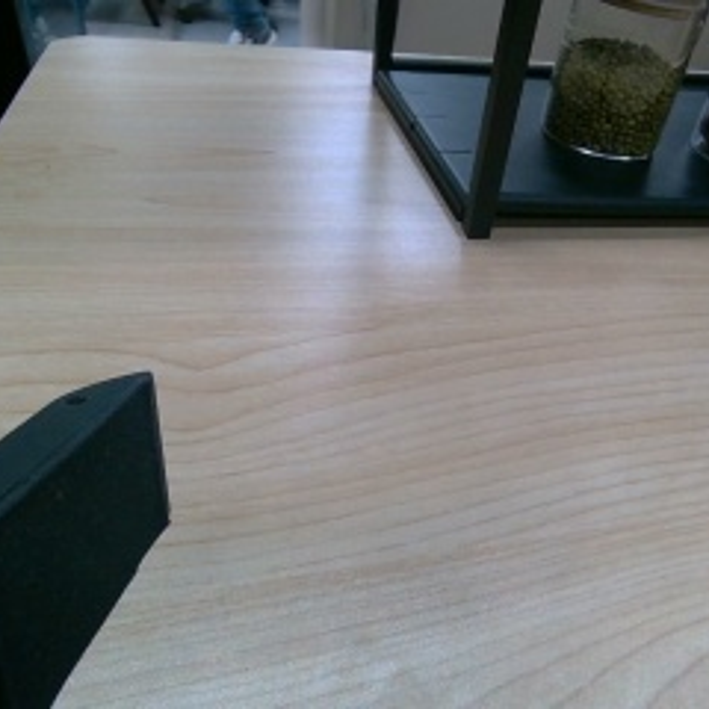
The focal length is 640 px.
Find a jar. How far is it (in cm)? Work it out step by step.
Position in the image: (618, 72)
Edge pixels: (558, 52), (678, 85)
Span in pixels = sqrt((678 - 558)**2 + (85 - 52)**2) = 124 px
True span ~ 6.2 cm
Distance = focal length * true span / span in pixels = 640 * 6.2 / 124 = 32.0 cm
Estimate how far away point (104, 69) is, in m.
0.380
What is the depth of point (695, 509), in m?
0.169
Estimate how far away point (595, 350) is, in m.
0.219
